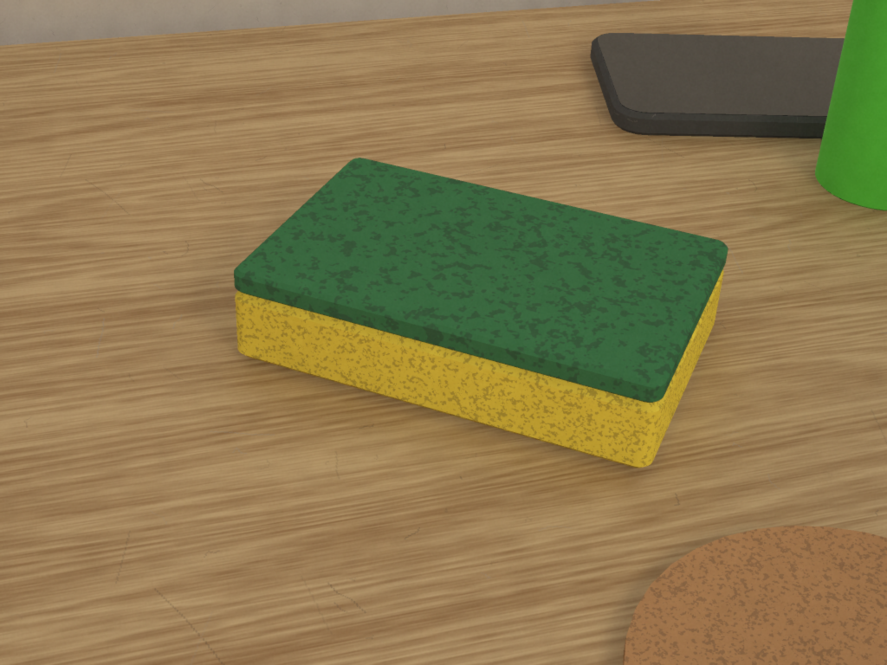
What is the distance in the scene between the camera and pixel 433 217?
0.347m

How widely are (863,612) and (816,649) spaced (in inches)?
0.62

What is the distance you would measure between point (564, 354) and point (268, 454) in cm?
7.1

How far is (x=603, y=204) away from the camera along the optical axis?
1.348 ft

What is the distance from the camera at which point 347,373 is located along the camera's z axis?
1.061 feet

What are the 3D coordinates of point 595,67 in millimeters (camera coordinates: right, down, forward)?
(56, -98, 492)

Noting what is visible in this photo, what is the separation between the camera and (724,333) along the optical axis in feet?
1.163

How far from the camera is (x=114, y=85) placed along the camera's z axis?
18.43 inches

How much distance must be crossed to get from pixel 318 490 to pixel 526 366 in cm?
5.4

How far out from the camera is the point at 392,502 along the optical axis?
0.293 metres

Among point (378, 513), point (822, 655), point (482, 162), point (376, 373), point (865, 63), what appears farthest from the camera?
point (482, 162)

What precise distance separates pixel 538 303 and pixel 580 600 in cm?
7.6

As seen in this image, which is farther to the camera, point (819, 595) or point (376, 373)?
point (376, 373)

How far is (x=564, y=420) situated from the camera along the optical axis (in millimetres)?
305

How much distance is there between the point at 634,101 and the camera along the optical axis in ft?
1.494

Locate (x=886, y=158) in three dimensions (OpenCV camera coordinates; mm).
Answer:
(135, -53, 405)

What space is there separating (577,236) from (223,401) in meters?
0.099

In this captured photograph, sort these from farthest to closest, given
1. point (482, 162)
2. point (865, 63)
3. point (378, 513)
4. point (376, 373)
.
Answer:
point (482, 162), point (865, 63), point (376, 373), point (378, 513)

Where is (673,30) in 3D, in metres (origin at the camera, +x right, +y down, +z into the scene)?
(0.092, -0.121, 0.534)

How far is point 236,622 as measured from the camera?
26.2 centimetres

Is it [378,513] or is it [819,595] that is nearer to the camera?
[819,595]

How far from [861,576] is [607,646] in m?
0.057
